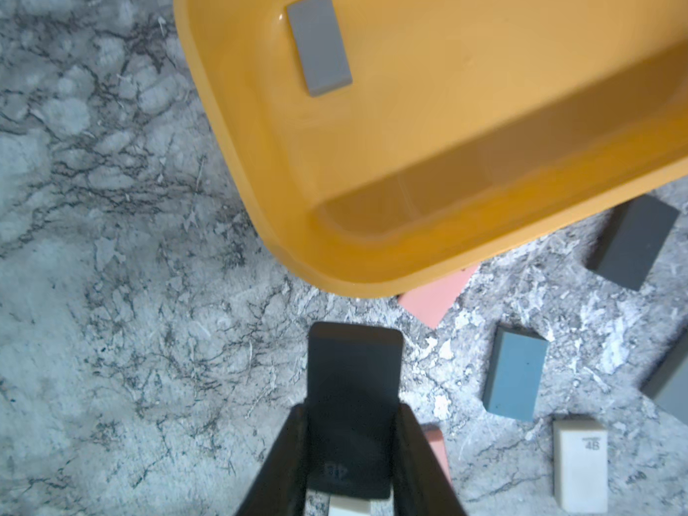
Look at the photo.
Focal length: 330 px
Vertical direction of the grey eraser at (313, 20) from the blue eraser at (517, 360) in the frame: up
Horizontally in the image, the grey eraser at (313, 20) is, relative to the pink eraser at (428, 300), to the left.
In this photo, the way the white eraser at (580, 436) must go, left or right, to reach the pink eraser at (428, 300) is left.
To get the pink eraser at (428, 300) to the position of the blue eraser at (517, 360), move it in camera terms 47 mm to the right, 29 mm down and 3 mm back.
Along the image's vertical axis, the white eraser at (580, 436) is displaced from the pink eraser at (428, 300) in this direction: down.
